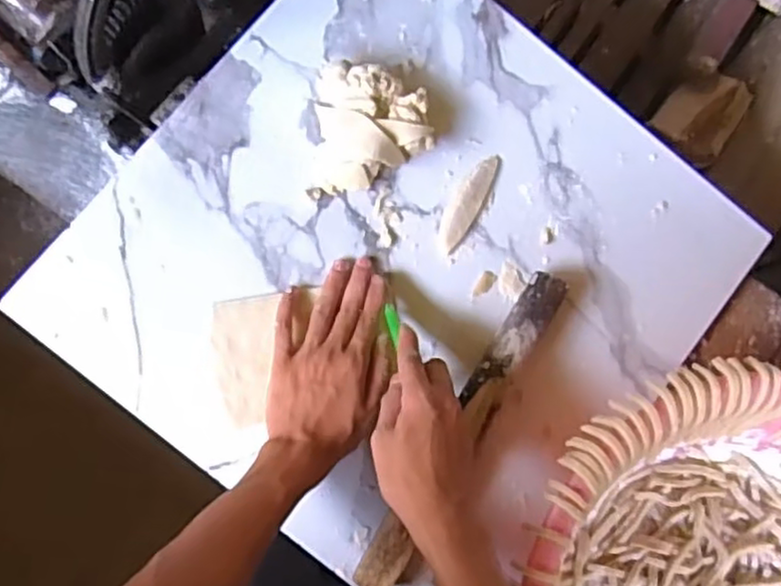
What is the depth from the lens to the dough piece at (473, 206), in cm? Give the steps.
Opposite edges: (498, 156), (441, 252)
True span across the line of sight ~ 10.1 cm
Apparent span = sqrt((498 - 441)**2 + (252 - 156)**2) = 112 px
Focal length ~ 700 px
Distance = focal length * true span / apparent span = 700 * 10.1 / 112 = 63.1 cm
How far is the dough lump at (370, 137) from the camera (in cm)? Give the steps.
Opposite edges: (349, 61), (349, 193)
True span across the line of sight ~ 11.5 cm
Apparent span = 193 - 61 = 132 px
Distance = focal length * true span / apparent span = 700 * 11.5 / 132 = 61.0 cm
